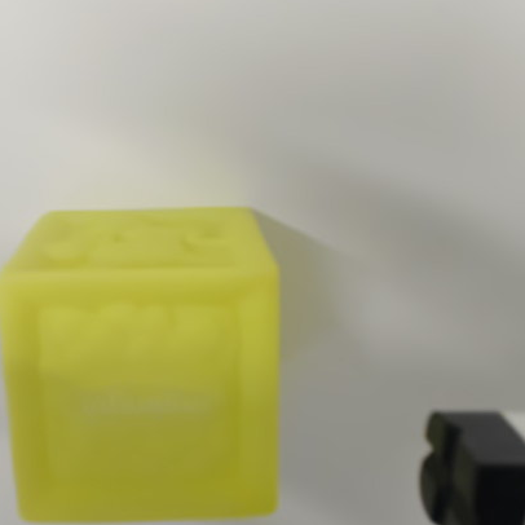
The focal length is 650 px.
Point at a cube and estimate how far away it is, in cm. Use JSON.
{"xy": [139, 316], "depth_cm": 12.8}
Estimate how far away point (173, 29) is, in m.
0.160
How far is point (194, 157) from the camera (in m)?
0.168
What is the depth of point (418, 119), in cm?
16.7
